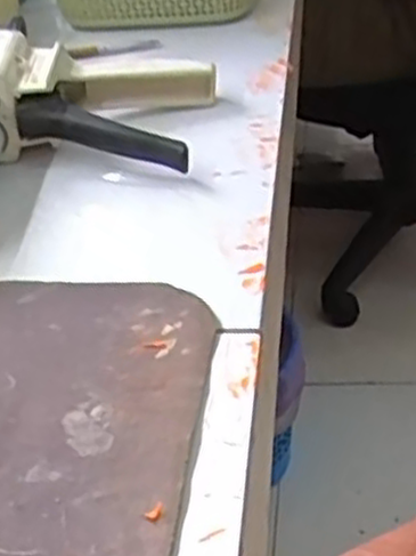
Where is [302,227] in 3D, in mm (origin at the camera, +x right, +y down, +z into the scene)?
(178, -91, 1603)

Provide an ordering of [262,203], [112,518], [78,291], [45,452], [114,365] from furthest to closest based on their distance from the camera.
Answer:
[262,203], [78,291], [114,365], [45,452], [112,518]

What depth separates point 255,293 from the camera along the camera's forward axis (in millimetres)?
387

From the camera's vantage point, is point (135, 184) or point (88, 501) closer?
point (88, 501)

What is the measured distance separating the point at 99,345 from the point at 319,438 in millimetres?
973

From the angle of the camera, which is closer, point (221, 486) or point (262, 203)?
point (221, 486)

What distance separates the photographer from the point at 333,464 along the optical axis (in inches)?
49.16

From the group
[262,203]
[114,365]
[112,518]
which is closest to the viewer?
[112,518]

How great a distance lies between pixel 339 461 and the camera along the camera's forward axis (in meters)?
1.252

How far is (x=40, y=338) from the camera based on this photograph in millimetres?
371

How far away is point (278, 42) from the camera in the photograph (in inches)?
23.28

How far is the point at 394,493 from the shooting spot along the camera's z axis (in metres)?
1.224

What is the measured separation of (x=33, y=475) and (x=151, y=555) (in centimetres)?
6.0

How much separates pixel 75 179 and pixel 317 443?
0.889 meters

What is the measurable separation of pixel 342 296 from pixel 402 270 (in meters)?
0.121

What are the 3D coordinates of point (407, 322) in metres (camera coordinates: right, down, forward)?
(0.352, 0.081, 1.487)

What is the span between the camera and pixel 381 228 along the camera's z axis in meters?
1.681

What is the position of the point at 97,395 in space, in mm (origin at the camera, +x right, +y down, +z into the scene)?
(-45, 48, 337)

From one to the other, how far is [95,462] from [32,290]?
4.59 inches

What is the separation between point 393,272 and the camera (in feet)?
5.001

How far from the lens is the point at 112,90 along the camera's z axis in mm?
523

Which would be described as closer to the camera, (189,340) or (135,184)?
(189,340)

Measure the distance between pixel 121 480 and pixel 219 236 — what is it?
0.157 meters
